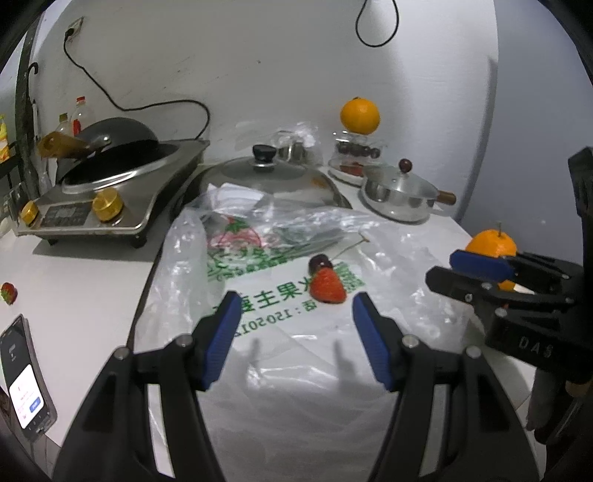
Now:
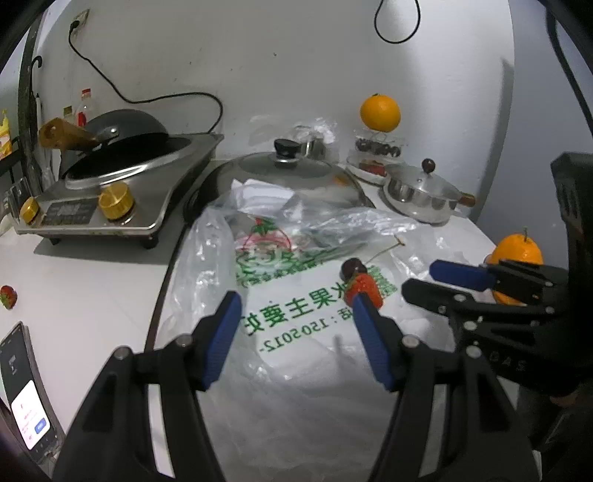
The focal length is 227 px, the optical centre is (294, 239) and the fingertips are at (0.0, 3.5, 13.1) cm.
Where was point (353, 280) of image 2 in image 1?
[315, 274]
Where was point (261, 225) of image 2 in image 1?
[233, 224]
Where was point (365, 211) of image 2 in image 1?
[330, 210]
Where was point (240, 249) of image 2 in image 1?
[215, 246]
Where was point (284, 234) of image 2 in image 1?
[255, 233]
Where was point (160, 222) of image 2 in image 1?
[146, 222]
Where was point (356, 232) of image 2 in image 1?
[322, 229]
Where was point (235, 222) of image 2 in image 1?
[213, 221]
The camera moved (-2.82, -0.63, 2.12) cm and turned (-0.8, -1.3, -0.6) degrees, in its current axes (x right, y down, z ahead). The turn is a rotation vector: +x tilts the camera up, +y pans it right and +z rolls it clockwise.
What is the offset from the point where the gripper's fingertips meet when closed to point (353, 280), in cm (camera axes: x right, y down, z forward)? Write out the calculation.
Match in image 1: (315, 274)
Lens distortion: small
Corrected for the turn = (315, 274) rotated by (0.8, 1.3, 0.6) degrees = (320, 271)
Disparity in x = 320 − 353 = -33 px
Pixels from centre = 320 − 294 = 26 px
Depth = (focal length × move right − pixels from centre × move ahead) / disparity = (227 × (-2.82) − 26 × 2.12) / (-33) = (-640.14 − 55.12) / (-33) = -695.26 / (-33) = 21.1 cm
Right of the camera ≈ 5.7 cm
Down from the camera ≈ 3.9 cm
Offset = (right, down, depth) − fingertips = (5.7, 3.9, 21.1) − (0.0, 3.5, 13.1) = (5.7, 0.4, 8.0) cm
Would closing now pinch that exact spot? no
